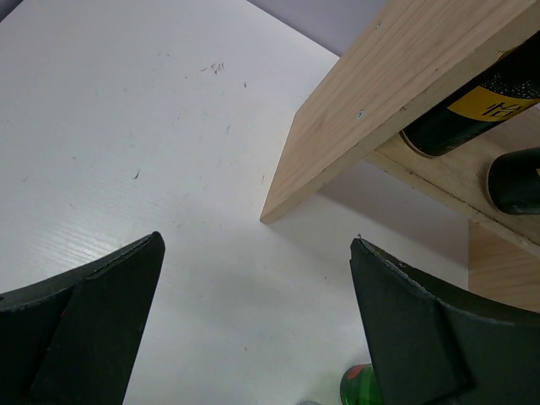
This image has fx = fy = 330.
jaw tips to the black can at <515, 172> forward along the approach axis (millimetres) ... 113
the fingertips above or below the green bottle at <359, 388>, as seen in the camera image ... above
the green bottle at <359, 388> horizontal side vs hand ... right
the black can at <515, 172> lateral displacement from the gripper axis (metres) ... right: 0.21
